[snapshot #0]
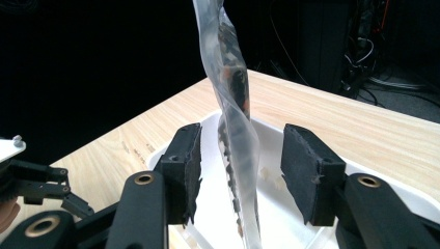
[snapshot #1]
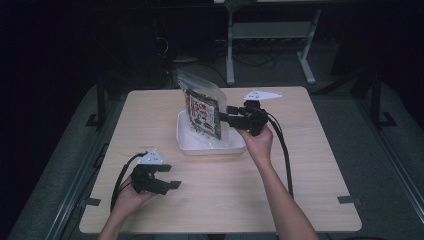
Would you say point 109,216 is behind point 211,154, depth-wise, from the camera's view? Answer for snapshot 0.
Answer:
No.
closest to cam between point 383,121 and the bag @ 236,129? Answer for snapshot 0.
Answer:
The bag @ 236,129, I think.
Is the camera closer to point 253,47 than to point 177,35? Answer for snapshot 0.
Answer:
No.
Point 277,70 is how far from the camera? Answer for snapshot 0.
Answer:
Around 142.0 cm.
